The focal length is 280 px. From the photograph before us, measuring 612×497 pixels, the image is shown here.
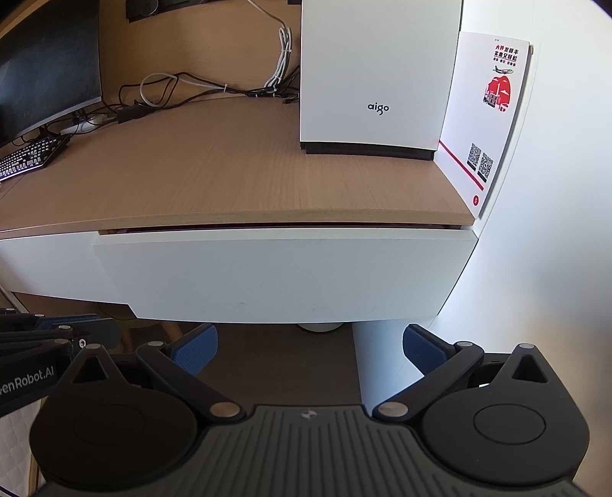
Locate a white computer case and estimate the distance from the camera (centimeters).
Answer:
(379,77), 29.9 centimeters

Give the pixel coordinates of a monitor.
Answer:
(46, 69)

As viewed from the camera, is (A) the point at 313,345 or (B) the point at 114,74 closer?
(B) the point at 114,74

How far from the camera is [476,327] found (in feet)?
0.947

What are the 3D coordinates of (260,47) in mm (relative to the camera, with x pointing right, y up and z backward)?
(-127, 526, -567)

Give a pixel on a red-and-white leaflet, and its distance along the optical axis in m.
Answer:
[490, 115], 0.229 m

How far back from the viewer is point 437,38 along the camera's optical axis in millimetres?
253

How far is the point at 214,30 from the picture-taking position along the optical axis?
521 mm

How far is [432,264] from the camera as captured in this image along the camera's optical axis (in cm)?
32.0

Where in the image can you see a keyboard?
[27, 161]

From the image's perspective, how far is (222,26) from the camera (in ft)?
1.692

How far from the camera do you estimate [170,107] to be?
0.620 metres

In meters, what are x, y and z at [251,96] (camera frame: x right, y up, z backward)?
(-0.154, 0.418, -0.650)

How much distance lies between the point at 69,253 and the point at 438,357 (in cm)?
44.3

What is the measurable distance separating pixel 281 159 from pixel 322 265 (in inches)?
6.10

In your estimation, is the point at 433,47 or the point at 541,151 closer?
the point at 541,151

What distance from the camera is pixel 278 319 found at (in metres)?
0.380

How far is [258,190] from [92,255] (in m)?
0.249

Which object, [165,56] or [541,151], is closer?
[541,151]

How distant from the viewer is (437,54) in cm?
27.0

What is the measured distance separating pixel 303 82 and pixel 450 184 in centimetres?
23.0
